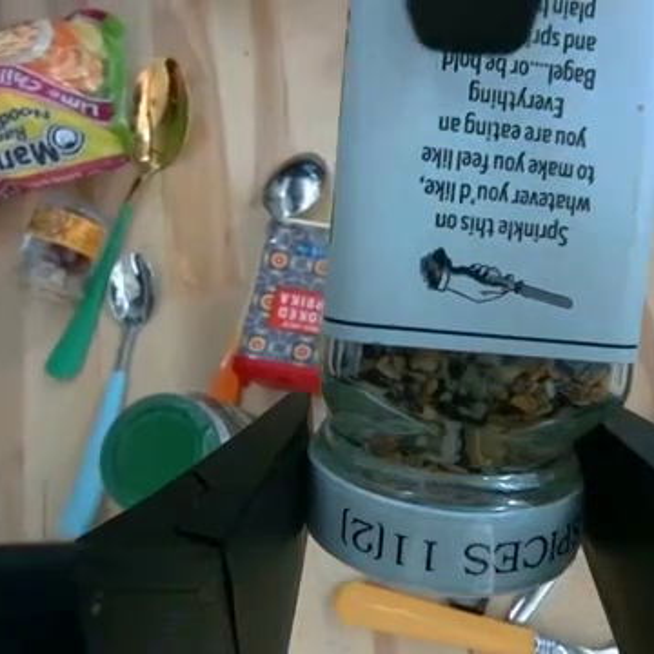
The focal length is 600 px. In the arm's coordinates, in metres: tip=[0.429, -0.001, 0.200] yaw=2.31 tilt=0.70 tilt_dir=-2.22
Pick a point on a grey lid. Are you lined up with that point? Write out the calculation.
Grey lid: pixel (438, 542)
Going straight down, the gripper lands at: (449, 425)
Gap right in the picture ≈ 0.000 m
Gap up in the picture ≈ -0.020 m
Picture right, in the arm's axes = (cos(yaw), sin(yaw)) = (cos(2.31), sin(2.31)) = (-0.674, 0.739)
Picture up, in the arm's axes = (-sin(yaw), cos(yaw)) = (-0.739, -0.674)
Move = gap right · picture right + gap up · picture up = 0.000 · (-0.674, 0.739) + (-0.020) · (-0.739, -0.674) = (0.015, 0.013) m
New position = tip + move = (0.429, -0.001) + (0.015, 0.013) = (0.444, 0.012) m
Distance to move = √(0.015² + 0.013²) = 0.01985 m
Lined up (within 0.02 m)? 0.01985 < 0.02, so yes
